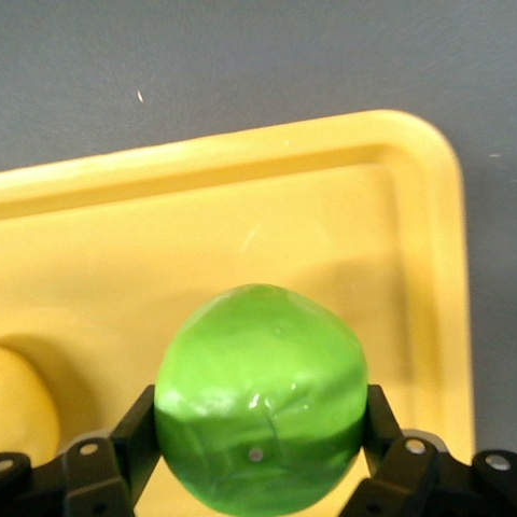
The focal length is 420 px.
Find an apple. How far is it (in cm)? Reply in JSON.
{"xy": [262, 382], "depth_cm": 12.1}
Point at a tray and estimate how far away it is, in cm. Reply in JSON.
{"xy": [75, 263], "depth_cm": 22.5}
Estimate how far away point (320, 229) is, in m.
0.21
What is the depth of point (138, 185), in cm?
21.0
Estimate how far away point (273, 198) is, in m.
0.21
